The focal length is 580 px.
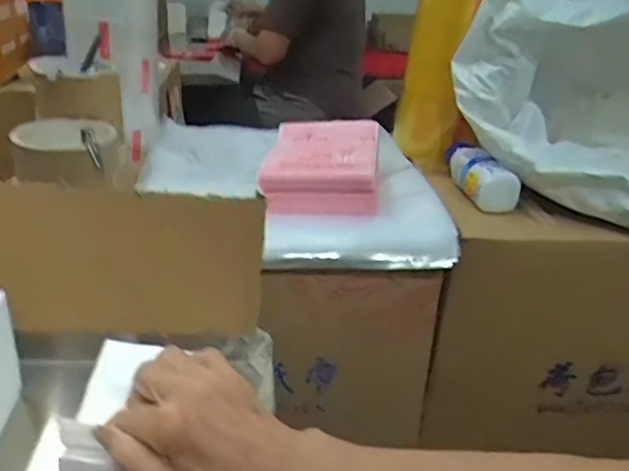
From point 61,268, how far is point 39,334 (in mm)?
65

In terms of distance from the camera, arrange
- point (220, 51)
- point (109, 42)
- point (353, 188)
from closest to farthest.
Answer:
point (353, 188)
point (109, 42)
point (220, 51)

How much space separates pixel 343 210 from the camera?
2.040 feet

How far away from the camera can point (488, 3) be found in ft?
1.918

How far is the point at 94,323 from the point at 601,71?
60.7 cm

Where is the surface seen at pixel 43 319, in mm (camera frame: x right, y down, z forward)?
(-228, 71, 477)

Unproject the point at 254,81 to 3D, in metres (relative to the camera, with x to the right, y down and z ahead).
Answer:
(-0.177, -0.453, 1.690)

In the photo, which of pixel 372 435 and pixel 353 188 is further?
pixel 372 435

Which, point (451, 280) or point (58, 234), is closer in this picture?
point (58, 234)

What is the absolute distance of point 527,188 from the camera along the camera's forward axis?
0.655 meters

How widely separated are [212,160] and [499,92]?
0.354m

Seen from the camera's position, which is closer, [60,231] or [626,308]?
[60,231]

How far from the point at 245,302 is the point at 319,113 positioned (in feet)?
4.380

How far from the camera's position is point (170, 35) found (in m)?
2.157

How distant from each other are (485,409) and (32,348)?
548mm

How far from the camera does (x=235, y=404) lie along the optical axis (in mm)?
331

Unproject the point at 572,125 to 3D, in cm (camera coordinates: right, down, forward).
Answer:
(38.4, -16.5, 88.4)

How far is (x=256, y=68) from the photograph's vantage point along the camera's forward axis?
65.81 inches

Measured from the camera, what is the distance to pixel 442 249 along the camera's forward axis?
0.601m

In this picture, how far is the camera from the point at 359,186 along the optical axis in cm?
60.4

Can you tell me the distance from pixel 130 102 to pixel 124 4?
0.121m

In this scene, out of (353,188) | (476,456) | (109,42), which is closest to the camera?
(476,456)

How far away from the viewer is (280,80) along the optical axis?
169.0 cm
